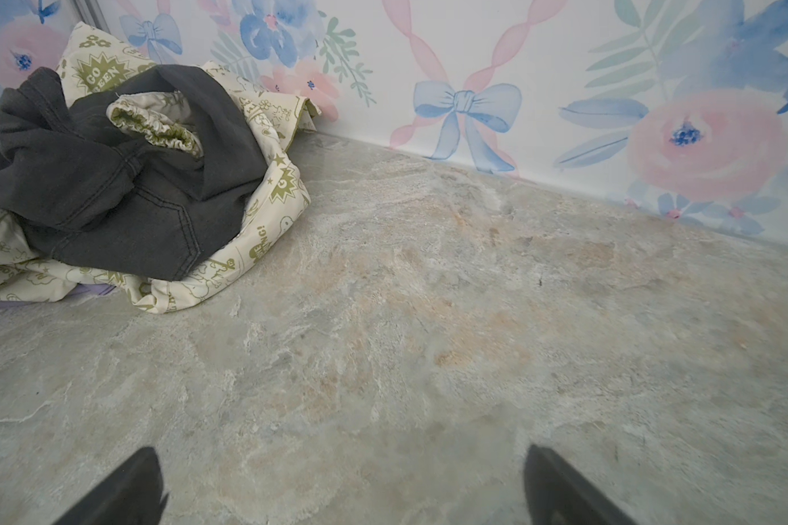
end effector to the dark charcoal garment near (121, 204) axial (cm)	29.0
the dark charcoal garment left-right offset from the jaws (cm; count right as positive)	-21.3
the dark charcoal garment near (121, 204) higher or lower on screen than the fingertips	higher
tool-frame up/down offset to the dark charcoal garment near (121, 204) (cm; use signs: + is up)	-4.2
